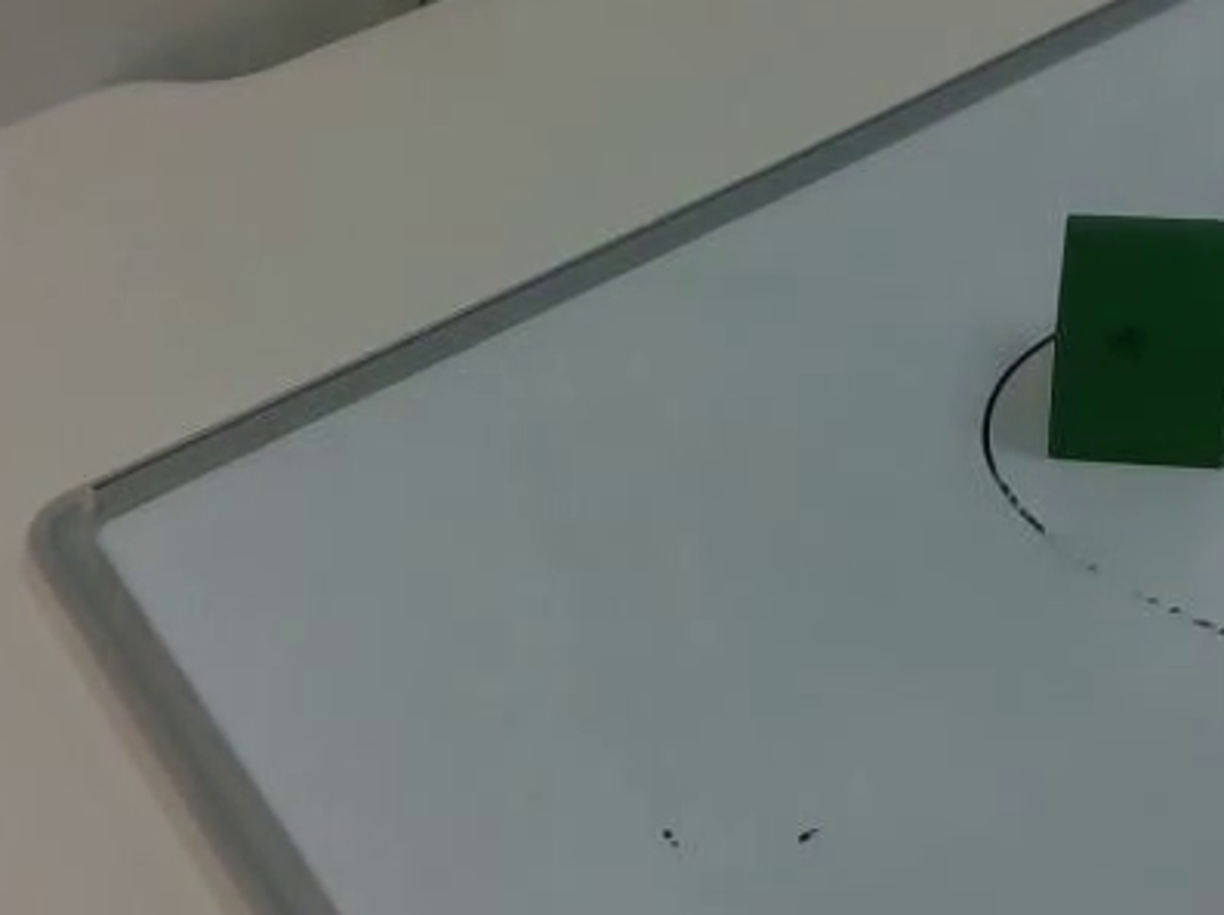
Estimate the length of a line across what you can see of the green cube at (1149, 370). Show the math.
Real span ~ 6.6 cm
Opposite edges: (1143, 464), (1159, 221)
Span in pixels = sqrt((1159 - 1143)**2 + (464 - 221)**2) = 244 px
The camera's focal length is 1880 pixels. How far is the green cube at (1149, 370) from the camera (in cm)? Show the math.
Distance = focal length * real span / span in pixels = 1880 * 6.6 / 244 = 50.9 cm
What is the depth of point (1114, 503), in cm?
52.7
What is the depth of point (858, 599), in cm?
51.0
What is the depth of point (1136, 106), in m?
0.65
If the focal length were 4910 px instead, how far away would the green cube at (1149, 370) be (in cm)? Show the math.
Distance = focal length * real span / span in pixels = 4910 * 6.6 / 244 = 132.8 cm
